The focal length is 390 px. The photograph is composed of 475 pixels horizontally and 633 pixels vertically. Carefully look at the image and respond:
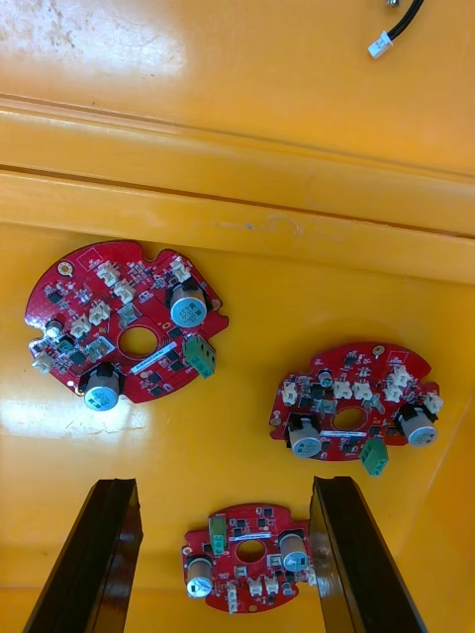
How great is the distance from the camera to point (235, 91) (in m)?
0.161

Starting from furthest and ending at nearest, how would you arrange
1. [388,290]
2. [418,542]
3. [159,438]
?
[418,542]
[159,438]
[388,290]

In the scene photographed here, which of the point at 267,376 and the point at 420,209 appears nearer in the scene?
the point at 420,209

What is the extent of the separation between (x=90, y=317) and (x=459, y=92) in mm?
191

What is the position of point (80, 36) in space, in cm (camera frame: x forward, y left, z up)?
(15.0, 5.8, 10.6)

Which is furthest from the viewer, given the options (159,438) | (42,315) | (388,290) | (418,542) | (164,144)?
(418,542)

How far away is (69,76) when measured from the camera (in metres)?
0.155

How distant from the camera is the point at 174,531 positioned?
26.0 centimetres

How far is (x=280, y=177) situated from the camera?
0.376ft

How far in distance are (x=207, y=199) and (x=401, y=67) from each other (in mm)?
115

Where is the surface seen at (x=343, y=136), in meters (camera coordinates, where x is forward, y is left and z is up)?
(0.171, -0.051, 0.075)

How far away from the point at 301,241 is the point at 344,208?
1.7 cm

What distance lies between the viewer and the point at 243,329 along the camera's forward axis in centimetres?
20.3

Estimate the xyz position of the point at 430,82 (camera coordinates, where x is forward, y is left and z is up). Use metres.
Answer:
(0.165, -0.087, 0.096)

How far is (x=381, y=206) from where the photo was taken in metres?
0.119

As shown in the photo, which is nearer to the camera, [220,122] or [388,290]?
[220,122]

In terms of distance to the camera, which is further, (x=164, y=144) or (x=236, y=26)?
(x=236, y=26)

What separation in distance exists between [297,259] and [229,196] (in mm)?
29

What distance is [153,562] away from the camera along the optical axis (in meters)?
0.270

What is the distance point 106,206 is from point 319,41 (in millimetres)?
115

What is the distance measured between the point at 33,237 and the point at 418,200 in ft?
0.516

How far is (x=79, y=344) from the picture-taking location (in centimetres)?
18.9

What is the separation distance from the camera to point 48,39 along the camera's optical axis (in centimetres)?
15.0
